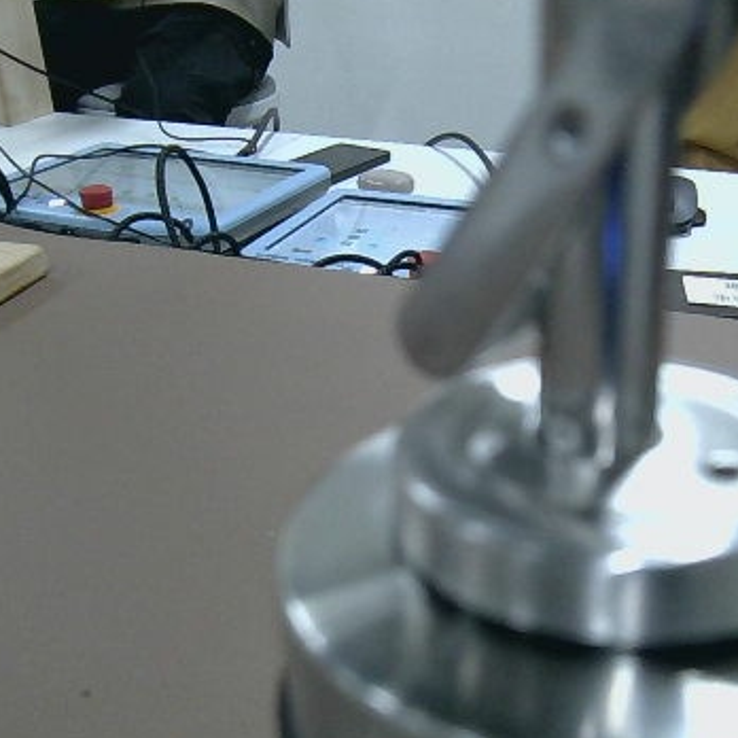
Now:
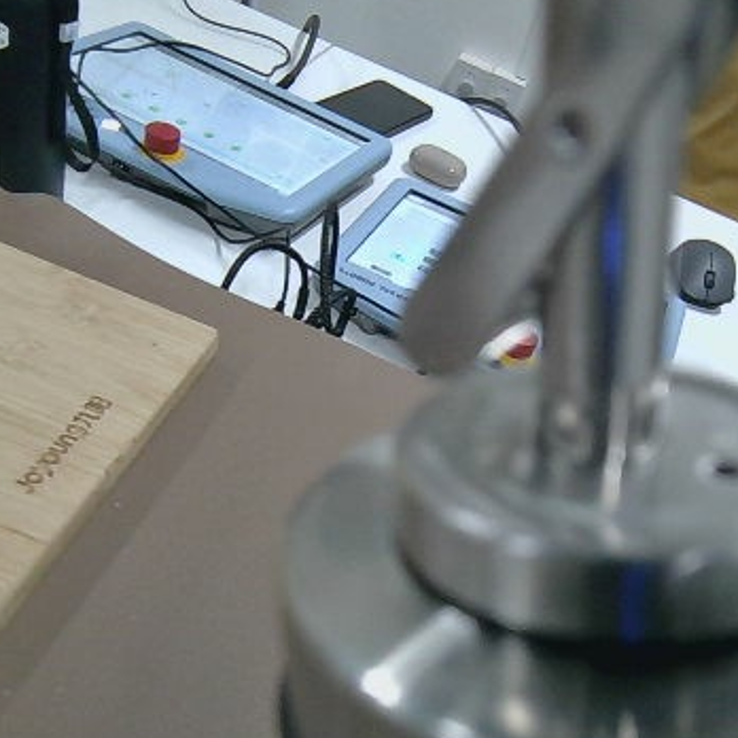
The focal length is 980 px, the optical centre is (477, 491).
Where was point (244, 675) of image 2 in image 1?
out of view
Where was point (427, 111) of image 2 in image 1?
[384, 154]
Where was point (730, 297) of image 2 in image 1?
[697, 217]
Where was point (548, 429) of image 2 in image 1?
moved
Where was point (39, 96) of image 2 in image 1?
out of view
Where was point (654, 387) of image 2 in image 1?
moved
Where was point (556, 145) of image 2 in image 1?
moved
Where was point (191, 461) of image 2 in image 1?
out of view
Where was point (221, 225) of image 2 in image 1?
hidden
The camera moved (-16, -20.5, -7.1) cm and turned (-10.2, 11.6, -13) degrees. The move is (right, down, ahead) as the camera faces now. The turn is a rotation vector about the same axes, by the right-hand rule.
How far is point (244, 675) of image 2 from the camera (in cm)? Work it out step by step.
Match in image 1: out of view, so can't triangulate
Estimated depth ~ 40.5 cm
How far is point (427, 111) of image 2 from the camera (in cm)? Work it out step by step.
Match in image 1: (384, 154)
Lens distortion: small
With the camera's turn undone = (384, 154) rotated by (10.2, -11.6, 13) degrees = (272, -110)
Parallax in y = -110 - 111 = -221 px
Pixels from centre = -110 - 491 = -601 px
Depth = (focal length * move down - pixels from centre * move ahead) / parallax = (980 * (-20.5) - (-601) * (-7.1)) / (-221) = (-20090 - 4267.1) / (-221) = -24357.1 / (-221) = 110.2 cm
